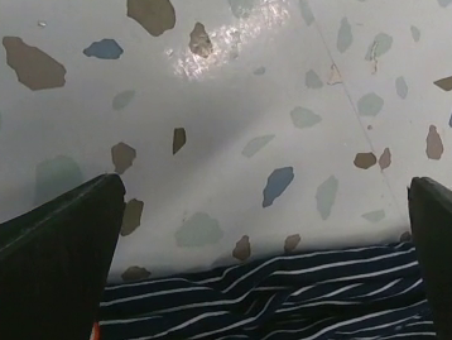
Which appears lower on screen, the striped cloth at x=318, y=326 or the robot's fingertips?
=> the striped cloth at x=318, y=326
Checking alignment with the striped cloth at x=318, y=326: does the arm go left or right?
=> right
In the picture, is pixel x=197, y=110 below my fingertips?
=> no
